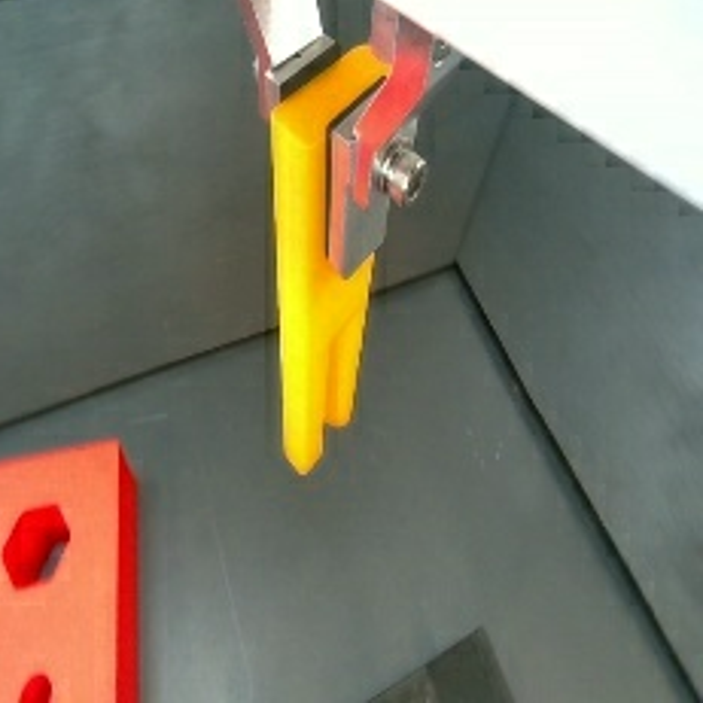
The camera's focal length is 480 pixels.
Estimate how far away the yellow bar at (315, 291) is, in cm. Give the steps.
Physical size ≈ 15.9 cm
Edge pixels: (304, 473), (330, 69)
Size in the image = √((330 - 304)² + (473 - 69)²) = 405 px
Depth = focal length × physical size / size in the image = 480 × 15.9 / 405 = 18.8 cm
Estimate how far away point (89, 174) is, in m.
0.331
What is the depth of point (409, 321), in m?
0.407
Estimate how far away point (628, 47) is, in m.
0.060
